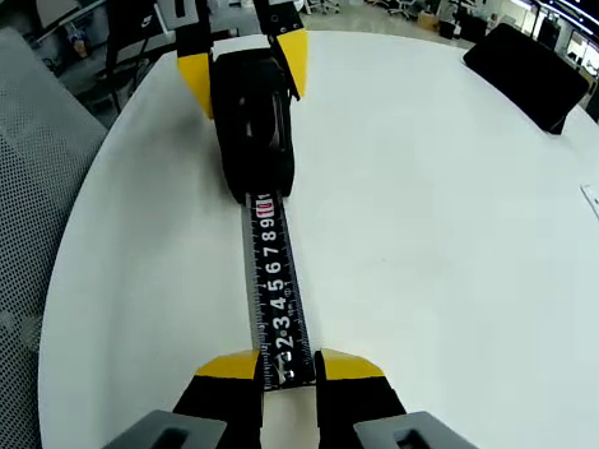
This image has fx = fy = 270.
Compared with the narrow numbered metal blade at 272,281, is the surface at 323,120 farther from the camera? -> yes
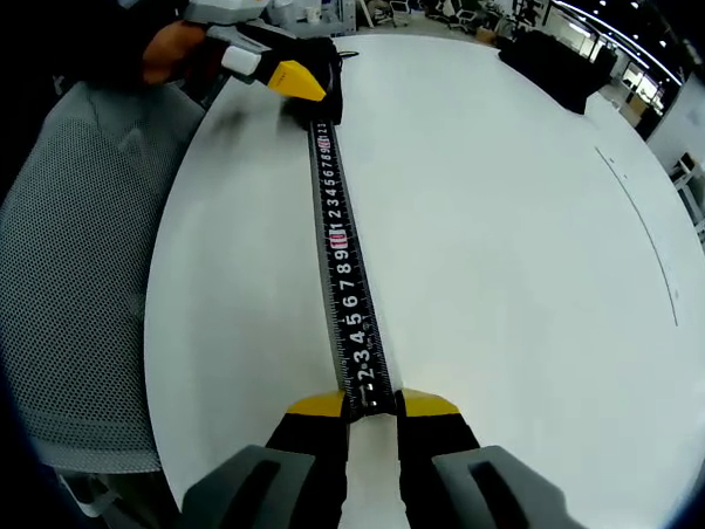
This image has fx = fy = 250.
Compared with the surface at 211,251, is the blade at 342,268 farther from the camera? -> no
